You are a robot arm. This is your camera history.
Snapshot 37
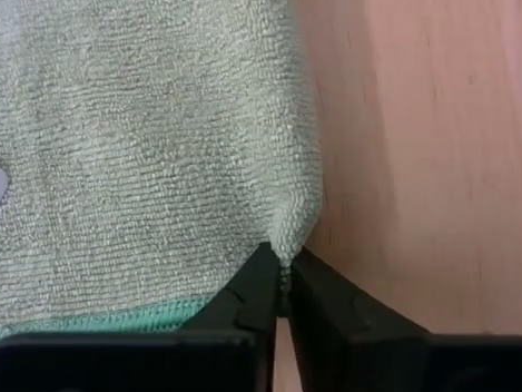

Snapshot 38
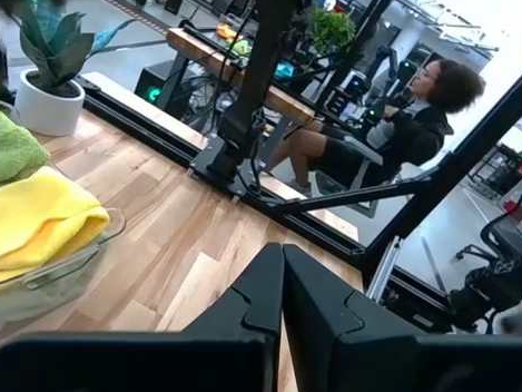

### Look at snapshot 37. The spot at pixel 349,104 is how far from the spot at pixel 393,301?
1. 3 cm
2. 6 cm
2

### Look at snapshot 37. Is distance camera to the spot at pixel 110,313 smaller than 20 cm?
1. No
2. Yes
2

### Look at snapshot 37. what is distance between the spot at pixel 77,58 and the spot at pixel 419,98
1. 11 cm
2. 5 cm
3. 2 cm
1

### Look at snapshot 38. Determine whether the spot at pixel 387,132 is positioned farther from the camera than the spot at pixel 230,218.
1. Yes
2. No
1

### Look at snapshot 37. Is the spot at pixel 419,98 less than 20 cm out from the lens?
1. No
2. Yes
2

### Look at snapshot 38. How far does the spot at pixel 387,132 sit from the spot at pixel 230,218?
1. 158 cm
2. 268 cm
1

